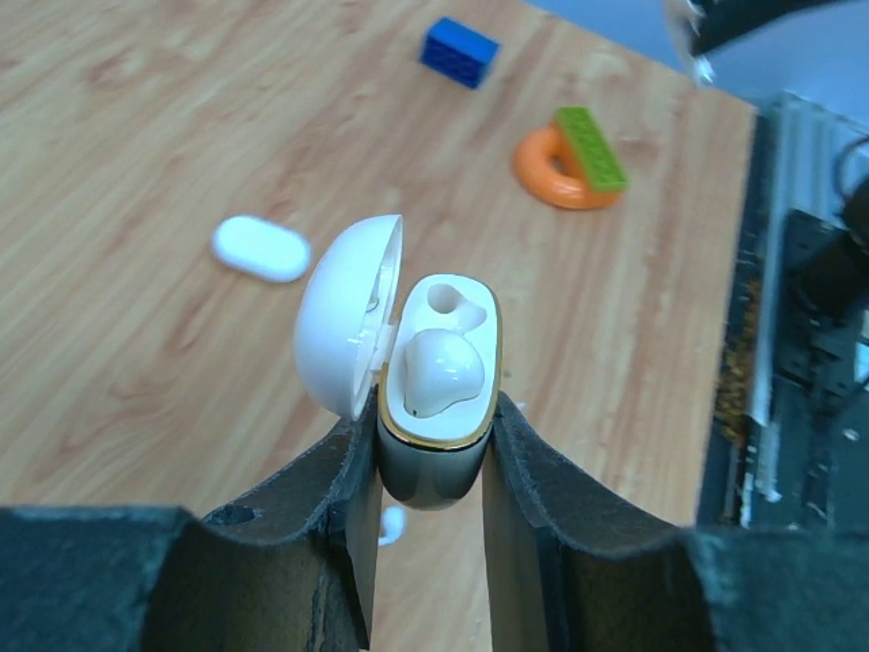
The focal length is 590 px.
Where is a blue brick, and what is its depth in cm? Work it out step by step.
Location: (460, 50)
Endpoints: (426, 35), (489, 68)
Apparent size = √((489 - 426)² + (68 - 35)²) = 71 px
Physical size ≈ 6.7 cm
Depth = focal length × physical size / apparent size = 590 × 6.7 / 71 = 55.7 cm
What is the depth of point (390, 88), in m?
0.545
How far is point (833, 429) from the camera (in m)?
0.454
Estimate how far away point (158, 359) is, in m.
0.372
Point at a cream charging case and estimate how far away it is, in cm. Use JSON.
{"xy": [432, 353], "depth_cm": 10.6}
